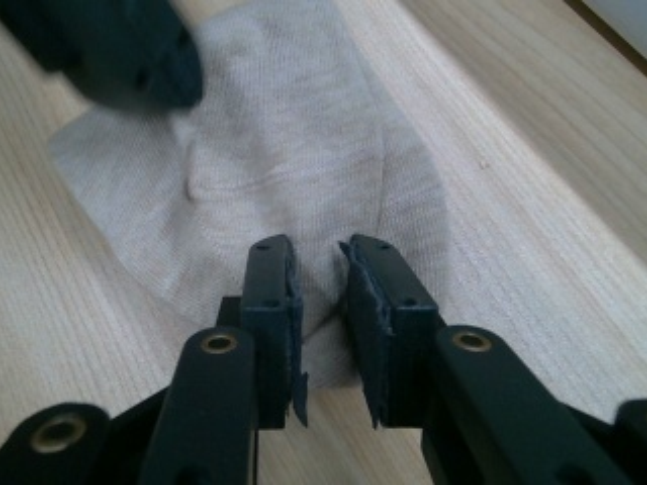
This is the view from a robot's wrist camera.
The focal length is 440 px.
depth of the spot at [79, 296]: 11.6 cm
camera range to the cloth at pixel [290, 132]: 9.1 cm
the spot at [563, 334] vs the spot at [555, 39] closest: The spot at [563, 334]
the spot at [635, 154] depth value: 13.7 cm
